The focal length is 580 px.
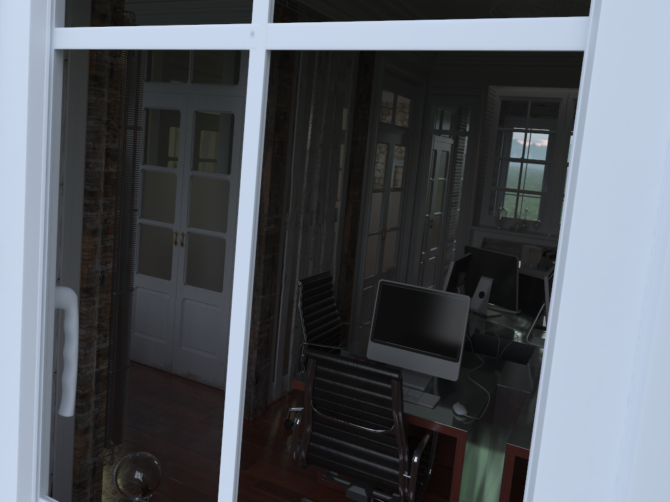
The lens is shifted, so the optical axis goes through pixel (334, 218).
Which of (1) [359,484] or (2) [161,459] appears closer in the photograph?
(1) [359,484]

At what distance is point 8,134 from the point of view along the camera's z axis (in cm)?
64

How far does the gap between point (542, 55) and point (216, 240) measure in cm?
356

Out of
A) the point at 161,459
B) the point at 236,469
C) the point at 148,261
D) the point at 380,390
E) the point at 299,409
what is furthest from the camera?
the point at 148,261

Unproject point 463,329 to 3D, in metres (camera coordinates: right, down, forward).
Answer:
(0.62, 0.54, 2.81)

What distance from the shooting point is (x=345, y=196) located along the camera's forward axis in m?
4.84

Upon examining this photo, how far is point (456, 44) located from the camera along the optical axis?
17.0 inches

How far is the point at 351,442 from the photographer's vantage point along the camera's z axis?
8.27 ft

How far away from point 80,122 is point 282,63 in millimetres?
1496

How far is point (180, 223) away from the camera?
4.44m

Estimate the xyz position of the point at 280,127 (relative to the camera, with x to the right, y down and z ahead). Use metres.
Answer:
(-0.35, -0.59, 3.74)

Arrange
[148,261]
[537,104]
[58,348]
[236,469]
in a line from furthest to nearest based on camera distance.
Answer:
[537,104] > [148,261] > [58,348] > [236,469]

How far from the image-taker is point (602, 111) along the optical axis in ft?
1.21

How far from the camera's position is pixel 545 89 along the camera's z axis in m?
5.99

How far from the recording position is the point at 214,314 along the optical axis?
4.35 m

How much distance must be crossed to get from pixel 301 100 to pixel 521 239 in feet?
10.2

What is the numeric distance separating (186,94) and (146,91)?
0.39 m

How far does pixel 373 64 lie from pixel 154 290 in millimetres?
2592

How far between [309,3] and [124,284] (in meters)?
2.15

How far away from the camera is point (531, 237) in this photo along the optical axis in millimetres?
5971

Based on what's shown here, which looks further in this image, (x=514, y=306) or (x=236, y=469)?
(x=514, y=306)

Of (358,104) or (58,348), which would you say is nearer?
(58,348)

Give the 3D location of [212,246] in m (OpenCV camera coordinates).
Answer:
(-0.91, 0.21, 4.33)
